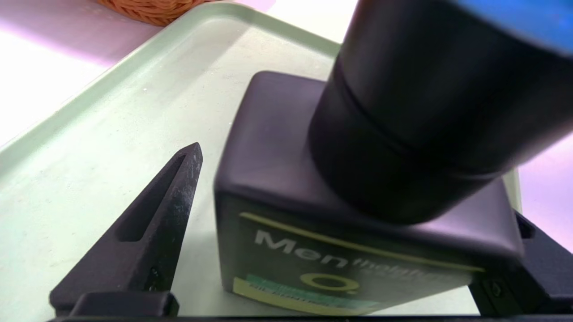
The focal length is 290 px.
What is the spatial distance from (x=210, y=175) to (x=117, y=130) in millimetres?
63

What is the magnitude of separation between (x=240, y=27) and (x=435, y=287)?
24.4cm

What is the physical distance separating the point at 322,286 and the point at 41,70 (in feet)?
0.74

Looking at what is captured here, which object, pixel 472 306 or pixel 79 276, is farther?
pixel 472 306

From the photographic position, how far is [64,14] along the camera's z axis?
22.5 cm

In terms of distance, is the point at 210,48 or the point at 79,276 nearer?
the point at 79,276

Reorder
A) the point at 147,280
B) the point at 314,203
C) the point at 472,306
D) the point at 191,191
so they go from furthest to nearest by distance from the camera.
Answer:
the point at 472,306 > the point at 191,191 > the point at 147,280 > the point at 314,203

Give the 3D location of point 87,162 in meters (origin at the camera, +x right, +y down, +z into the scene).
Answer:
(-0.108, 0.000, 0.155)

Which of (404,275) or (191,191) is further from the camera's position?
(191,191)

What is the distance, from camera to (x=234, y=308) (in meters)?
0.13

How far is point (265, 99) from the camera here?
2.40 inches

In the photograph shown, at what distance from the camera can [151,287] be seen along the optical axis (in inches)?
2.86

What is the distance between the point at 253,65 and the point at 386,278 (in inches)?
7.61

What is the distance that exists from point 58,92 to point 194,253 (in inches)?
5.52

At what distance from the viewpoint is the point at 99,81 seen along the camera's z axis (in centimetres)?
17.8

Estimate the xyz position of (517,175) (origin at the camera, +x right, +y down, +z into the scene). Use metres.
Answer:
(0.160, 0.008, 0.197)

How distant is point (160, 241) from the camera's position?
0.08 m

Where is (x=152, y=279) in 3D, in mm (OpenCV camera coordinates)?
(-34, 30, 74)

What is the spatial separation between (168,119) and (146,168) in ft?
0.12

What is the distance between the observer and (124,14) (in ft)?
0.76

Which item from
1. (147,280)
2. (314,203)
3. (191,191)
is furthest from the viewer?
(191,191)

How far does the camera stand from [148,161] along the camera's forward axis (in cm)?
16.2

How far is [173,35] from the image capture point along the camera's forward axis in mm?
221
